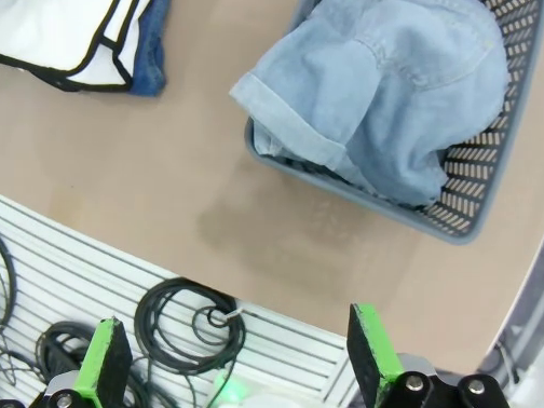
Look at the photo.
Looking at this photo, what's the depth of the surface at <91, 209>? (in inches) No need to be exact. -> 17 inches
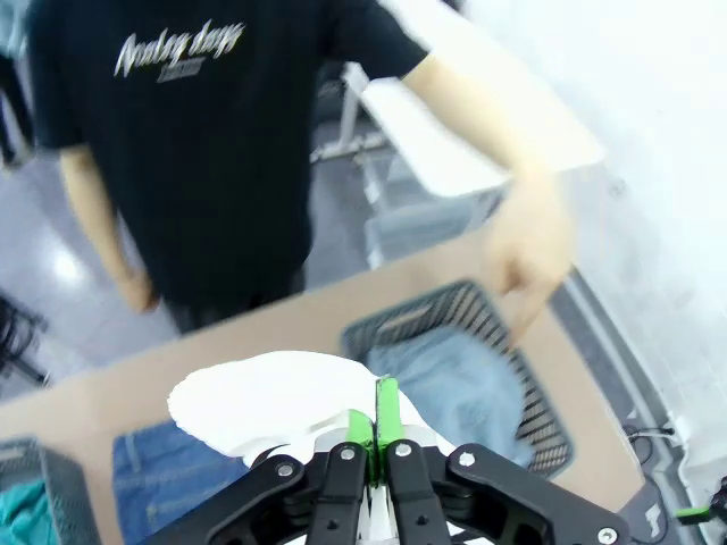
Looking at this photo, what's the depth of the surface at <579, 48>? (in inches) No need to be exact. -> 53 inches
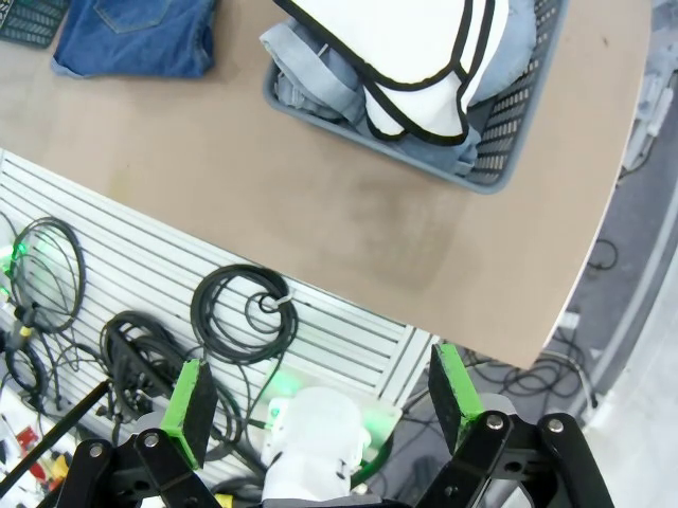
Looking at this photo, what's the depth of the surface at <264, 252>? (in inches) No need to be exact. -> 18 inches
